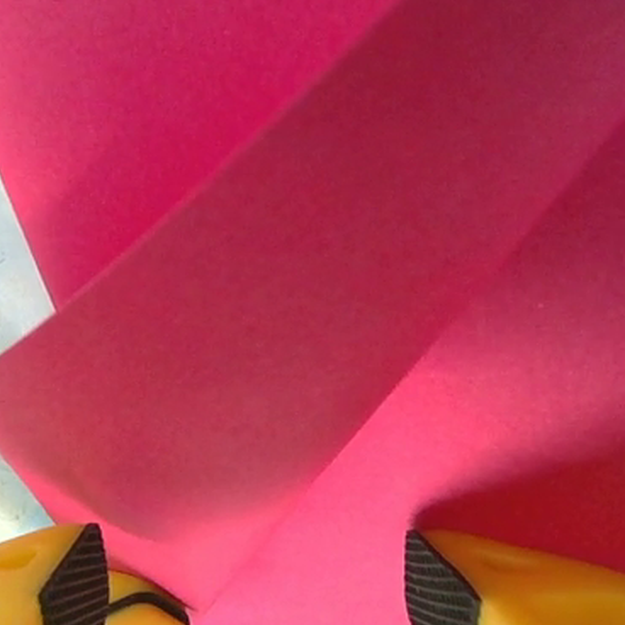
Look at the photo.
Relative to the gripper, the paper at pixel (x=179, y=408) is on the left.
